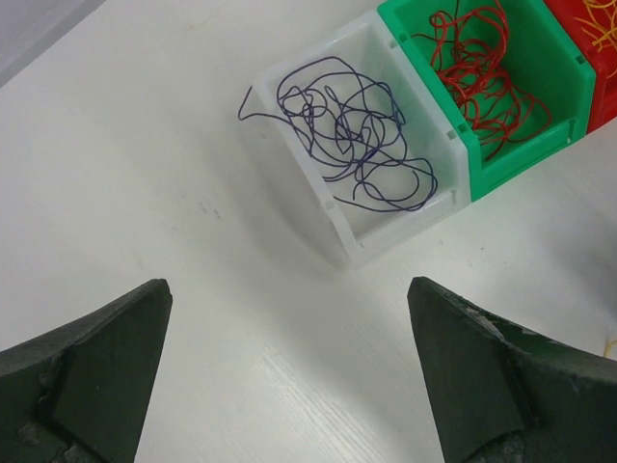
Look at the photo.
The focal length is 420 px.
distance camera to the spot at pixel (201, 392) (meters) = 0.385
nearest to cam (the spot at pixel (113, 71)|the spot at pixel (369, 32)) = spot at pixel (369, 32)
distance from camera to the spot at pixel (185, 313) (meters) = 0.394
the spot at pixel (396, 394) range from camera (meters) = 0.385
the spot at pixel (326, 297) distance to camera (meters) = 0.396
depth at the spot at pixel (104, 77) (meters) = 0.422
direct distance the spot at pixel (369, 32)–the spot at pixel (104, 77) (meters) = 0.272
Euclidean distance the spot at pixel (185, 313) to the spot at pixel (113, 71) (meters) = 0.259
